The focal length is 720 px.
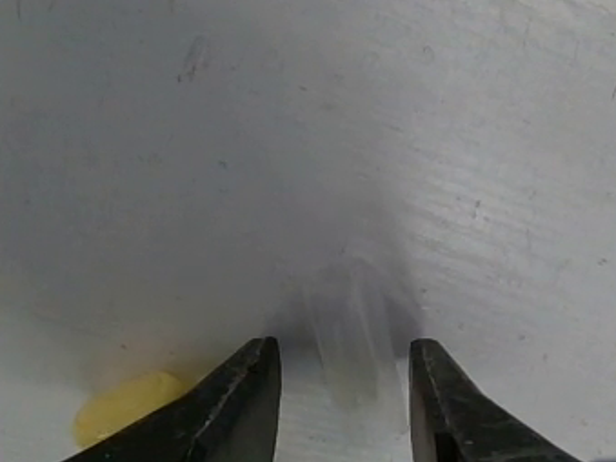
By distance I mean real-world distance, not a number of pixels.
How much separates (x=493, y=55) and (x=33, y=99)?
79mm

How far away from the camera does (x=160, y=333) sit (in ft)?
0.481

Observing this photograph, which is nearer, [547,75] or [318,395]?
[547,75]

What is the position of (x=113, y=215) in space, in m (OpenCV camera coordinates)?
(-0.036, -0.003, 0.135)

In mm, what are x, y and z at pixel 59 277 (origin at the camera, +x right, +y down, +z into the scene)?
(-47, 9, 140)

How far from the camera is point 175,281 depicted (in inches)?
5.58

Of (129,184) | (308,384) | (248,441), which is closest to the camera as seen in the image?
(248,441)

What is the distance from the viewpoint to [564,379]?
0.158 meters

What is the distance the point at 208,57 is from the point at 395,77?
0.032m

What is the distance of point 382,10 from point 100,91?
50mm

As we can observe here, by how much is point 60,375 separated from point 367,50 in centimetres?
9.0

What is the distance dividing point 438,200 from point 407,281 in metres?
0.018

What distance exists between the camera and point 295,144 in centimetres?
13.1

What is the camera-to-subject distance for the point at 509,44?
125 millimetres

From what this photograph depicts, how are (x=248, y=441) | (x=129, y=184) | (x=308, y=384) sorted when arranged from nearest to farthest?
(x=248, y=441) → (x=129, y=184) → (x=308, y=384)

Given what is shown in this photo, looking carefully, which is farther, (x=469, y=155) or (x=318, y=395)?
(x=318, y=395)

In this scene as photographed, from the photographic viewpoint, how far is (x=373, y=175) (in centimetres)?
13.5

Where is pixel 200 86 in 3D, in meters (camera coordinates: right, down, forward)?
(-0.018, -0.025, 0.126)

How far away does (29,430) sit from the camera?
155 millimetres

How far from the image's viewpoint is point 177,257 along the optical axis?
0.140 metres

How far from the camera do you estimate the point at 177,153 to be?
0.429 ft

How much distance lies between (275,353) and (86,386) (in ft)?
0.136

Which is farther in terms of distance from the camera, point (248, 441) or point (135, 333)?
point (135, 333)
